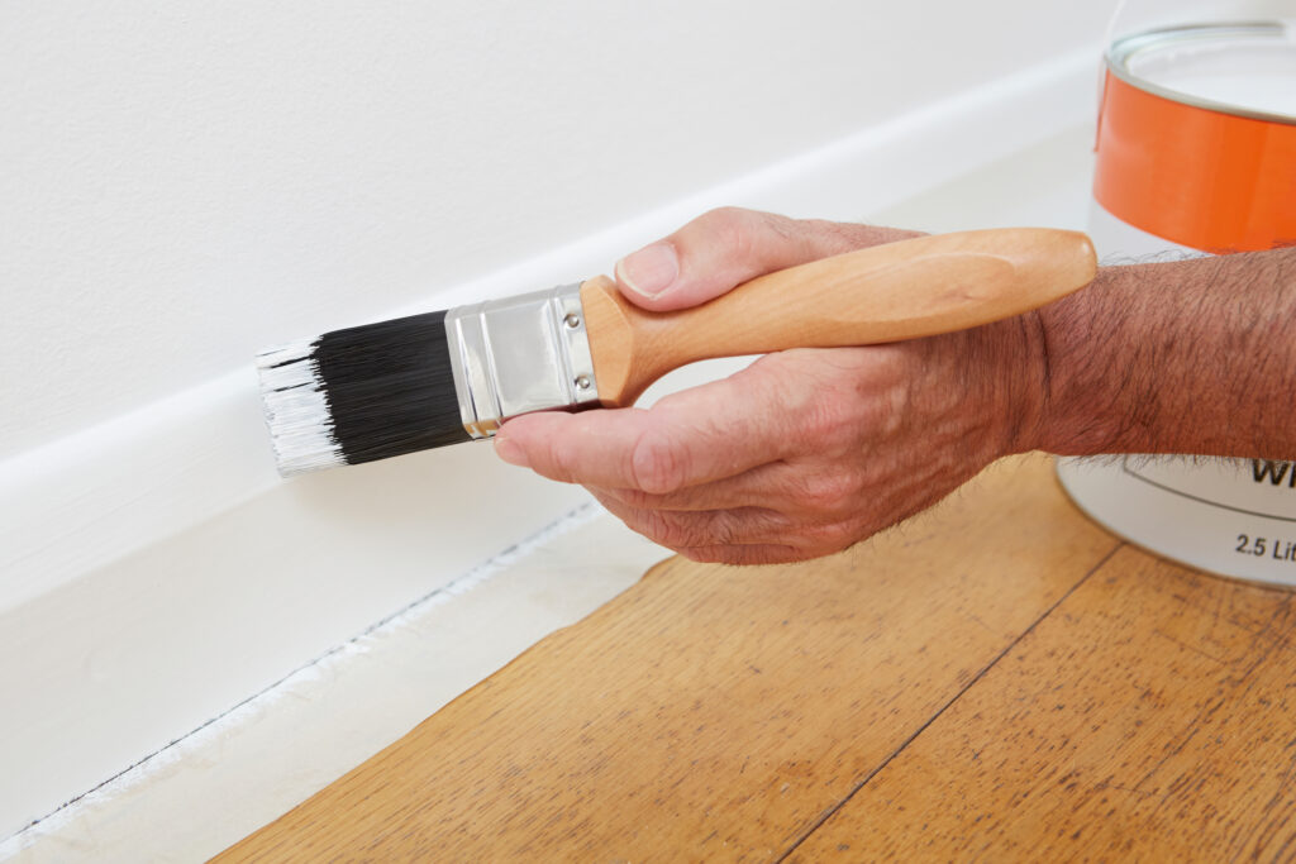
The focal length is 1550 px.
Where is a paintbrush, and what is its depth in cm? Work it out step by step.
Location: (633, 344)
Edge pixels: (270, 410), (1092, 254)
Size in the image = √((1092 − 270)² + (410 − 254)²) = 837 px
Real size ≈ 24.0 cm
Distance from the camera = focal length × real size / size in the image = 1550 × 24.0 / 837 = 44.4 cm
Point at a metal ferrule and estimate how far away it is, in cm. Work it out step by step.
Location: (520, 357)
Edge pixels: (454, 386), (585, 328)
Size in the image = √((585 − 454)² + (386 − 328)²) = 143 px
Real size ≈ 4.1 cm
Distance from the camera = focal length × real size / size in the image = 1550 × 4.1 / 143 = 44.4 cm
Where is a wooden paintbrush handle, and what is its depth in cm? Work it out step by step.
Location: (838, 302)
Edge pixels: (592, 348), (1090, 256)
Size in the image = √((1090 − 592)² + (348 − 256)²) = 506 px
Real size ≈ 13.8 cm
Distance from the camera = focal length × real size / size in the image = 1550 × 13.8 / 506 = 42.3 cm
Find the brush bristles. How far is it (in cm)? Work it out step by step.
Location: (361, 395)
Edge pixels: (267, 416), (451, 375)
Size in the image = √((451 − 267)² + (416 − 375)²) = 189 px
Real size ≈ 5.6 cm
Distance from the camera = focal length × real size / size in the image = 1550 × 5.6 / 189 = 45.9 cm
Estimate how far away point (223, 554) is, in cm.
48.3
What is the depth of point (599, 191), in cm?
56.2
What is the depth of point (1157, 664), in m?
0.500
